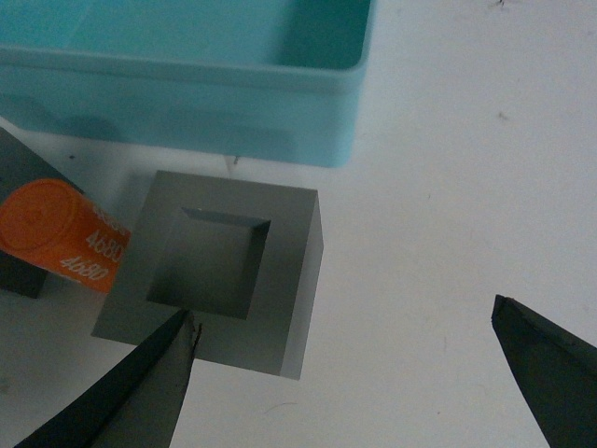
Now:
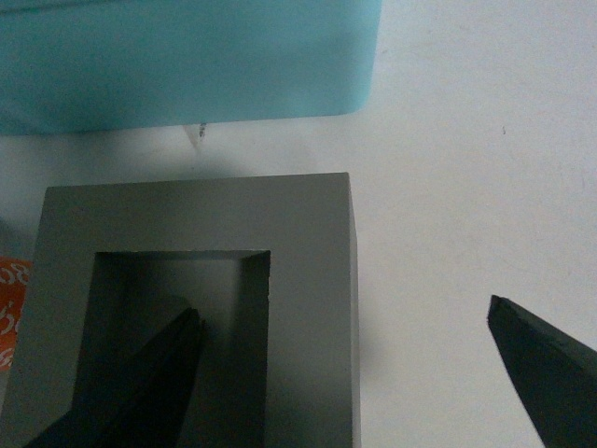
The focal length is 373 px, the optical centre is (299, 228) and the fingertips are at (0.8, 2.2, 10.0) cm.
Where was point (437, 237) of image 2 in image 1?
[375, 254]
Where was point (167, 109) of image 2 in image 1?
[217, 143]
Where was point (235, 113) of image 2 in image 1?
[260, 154]
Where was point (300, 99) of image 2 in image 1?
[303, 153]
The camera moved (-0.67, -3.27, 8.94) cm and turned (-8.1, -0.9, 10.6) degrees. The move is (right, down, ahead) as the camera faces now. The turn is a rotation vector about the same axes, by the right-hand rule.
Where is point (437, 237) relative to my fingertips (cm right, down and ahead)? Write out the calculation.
In image 1: (375, 254)
Lens distortion: small
With the camera's turn undone = (375, 254) rotated by (8.1, 0.9, -10.6) degrees = (380, 186)
Shift in x = 380 − 437 = -57 px
Pixels from centre = 380 − 299 = 81 px
Depth = (focal length × move right − pixels from centre × move ahead) ÷ shift = (373 × (-0.67) − 81 × 8.94) ÷ (-57) = (-249.91 − 724.14) ÷ (-57) = -974.05 ÷ (-57) = 17.1 cm
Right of the camera = (x − centre x) × depth ÷ focal length = (437 − 299) × 17.1 ÷ 373 = 6.3 cm
Down from the camera = (y − centre y) × depth ÷ focal length = (237 − 228) × 17.1 ÷ 373 = 0.4 cm
Offset = (right, down, depth) − fingertips = (6.3, 0.4, 17.1) − (0.8, 2.2, 10.0) = (5.5, -1.8, 7.1) cm
Between the fingers? no
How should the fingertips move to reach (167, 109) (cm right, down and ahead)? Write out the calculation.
In image 1: (217, 143)
Lens distortion: small
With the camera's turn undone = (217, 143) rotated by (8.1, 0.9, -10.6) degrees = (200, 103)
Shift in x = 200 − 167 = 33 px
Pixels from centre = 200 − 299 = -99 px
Depth = (focal length × move right − pixels from centre × move ahead) ÷ shift = (373 × (-0.67) − (-99) × 8.94) ÷ 33 = (-249.91 − (-885.06)) ÷ 33 = 635.15 ÷ 33 = 19.2 cm
Right of the camera = (x − centre x) × depth ÷ focal length = (167 − 299) × 19.2 ÷ 373 = -6.8 cm
Down from the camera = (y − centre y) × depth ÷ focal length = (109 − 228) × 19.2 ÷ 373 = -6.1 cm
Offset = (right, down, depth) − fingertips = (-6.8, -6.1, 19.2) − (0.8, 2.2, 10.0) = (-7.6, -8.3, 9.2) cm
Between the fingers? no
